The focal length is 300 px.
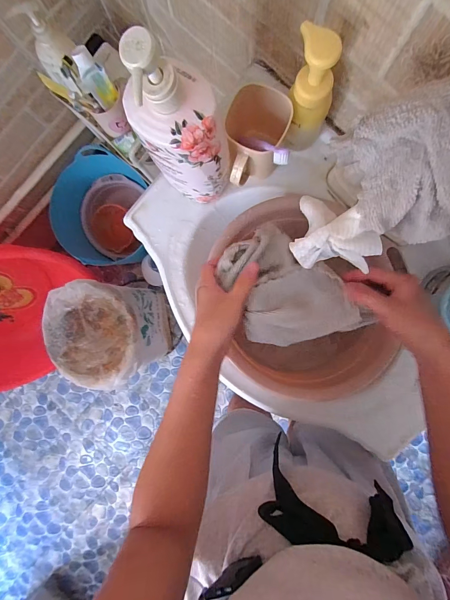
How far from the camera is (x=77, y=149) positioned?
98.4cm

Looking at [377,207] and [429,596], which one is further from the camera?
[429,596]

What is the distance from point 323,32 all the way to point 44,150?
920 mm

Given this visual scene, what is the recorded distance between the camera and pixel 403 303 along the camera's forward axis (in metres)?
0.327

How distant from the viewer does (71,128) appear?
3.043 feet

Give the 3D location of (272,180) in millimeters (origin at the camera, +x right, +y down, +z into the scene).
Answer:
(81, -201, 506)

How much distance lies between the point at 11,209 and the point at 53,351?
50.5cm

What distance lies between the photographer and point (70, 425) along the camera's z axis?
4.318ft

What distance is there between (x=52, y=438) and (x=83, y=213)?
973 millimetres

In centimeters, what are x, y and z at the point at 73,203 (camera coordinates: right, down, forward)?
(-55.5, -35.5, 109.6)

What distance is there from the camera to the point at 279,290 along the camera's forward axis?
0.360 m

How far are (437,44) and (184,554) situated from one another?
1.816 ft

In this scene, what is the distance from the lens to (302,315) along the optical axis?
35.6 centimetres

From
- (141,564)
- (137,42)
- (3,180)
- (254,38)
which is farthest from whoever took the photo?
(3,180)

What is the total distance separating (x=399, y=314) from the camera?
327 mm

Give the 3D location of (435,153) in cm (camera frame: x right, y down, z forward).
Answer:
(13.8, -9.5, 19.6)

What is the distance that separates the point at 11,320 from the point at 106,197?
61.7 centimetres

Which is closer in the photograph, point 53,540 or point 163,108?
point 163,108

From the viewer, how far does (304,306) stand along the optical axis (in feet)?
1.167

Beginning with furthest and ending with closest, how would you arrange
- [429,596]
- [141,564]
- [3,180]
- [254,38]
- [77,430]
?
[77,430] > [3,180] > [254,38] > [429,596] > [141,564]

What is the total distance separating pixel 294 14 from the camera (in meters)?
0.372

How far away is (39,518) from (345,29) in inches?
73.70
